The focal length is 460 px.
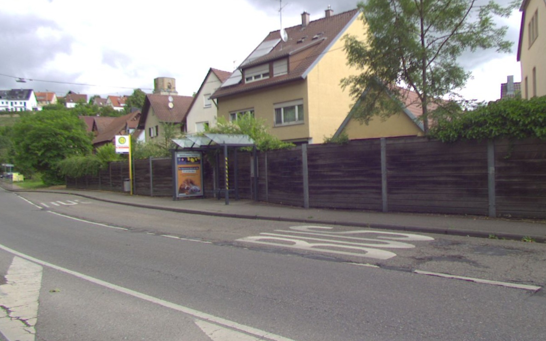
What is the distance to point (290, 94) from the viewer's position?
28.8 metres

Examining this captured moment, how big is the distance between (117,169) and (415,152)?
76.9 ft

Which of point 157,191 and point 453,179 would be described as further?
point 157,191

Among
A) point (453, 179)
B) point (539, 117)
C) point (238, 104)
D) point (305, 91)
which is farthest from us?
point (238, 104)

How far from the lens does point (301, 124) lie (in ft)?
92.7

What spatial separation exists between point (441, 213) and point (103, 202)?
19.1m

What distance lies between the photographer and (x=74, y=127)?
4465 cm

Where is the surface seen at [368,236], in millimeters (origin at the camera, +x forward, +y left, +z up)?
(9681, -2069, -1373)

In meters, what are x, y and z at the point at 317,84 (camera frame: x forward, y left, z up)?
(28.39, -2.82, 5.22)

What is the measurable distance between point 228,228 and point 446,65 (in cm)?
754

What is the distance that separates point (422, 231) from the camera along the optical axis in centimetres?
983

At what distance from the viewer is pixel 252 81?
105ft

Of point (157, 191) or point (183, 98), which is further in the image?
point (183, 98)

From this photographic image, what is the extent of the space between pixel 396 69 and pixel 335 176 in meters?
3.65

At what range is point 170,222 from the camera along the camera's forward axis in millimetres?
14357

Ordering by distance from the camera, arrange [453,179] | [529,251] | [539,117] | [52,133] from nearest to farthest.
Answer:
[529,251]
[539,117]
[453,179]
[52,133]

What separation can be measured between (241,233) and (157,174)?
1425 centimetres

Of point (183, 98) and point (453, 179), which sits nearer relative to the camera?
point (453, 179)

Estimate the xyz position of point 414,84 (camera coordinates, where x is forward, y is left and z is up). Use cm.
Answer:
(1279, -406, 241)

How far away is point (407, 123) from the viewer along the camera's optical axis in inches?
926

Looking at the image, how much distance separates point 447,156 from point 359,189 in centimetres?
291

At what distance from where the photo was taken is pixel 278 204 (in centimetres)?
1690

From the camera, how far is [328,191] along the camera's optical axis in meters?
14.3
